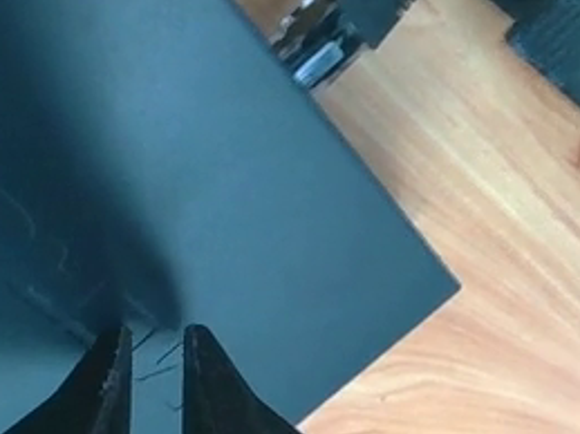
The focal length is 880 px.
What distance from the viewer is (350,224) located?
0.505 feet

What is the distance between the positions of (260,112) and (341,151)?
1.8 cm

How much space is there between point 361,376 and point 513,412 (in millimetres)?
56

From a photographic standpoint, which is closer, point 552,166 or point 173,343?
point 173,343

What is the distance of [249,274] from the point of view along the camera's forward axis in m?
0.150

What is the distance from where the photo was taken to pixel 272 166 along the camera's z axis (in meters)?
0.141

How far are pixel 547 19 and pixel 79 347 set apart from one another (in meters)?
0.089

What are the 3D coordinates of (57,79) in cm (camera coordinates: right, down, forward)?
(-3.2, -1.9, 11.8)

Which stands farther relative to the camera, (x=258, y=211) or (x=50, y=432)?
(x=258, y=211)

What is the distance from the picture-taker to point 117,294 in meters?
0.140

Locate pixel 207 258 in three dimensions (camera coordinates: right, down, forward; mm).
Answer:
(-14, 7, 144)

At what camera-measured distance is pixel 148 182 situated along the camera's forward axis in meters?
0.132

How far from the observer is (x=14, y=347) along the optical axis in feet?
0.449

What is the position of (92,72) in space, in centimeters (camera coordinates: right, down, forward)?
(-2.8, -2.0, 12.0)

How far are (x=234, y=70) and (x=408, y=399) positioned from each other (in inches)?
4.86

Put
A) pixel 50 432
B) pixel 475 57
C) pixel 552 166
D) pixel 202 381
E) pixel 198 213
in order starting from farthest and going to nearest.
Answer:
pixel 552 166, pixel 475 57, pixel 198 213, pixel 202 381, pixel 50 432

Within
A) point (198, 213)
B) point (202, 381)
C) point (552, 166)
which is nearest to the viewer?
point (202, 381)

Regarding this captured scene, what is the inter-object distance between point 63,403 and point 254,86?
5.6 cm

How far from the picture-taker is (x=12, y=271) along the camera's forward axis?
13.0 centimetres

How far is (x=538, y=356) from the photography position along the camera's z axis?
0.238 metres

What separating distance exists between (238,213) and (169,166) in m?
0.016

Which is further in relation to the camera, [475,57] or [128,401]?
[475,57]

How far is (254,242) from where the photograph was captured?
147 mm
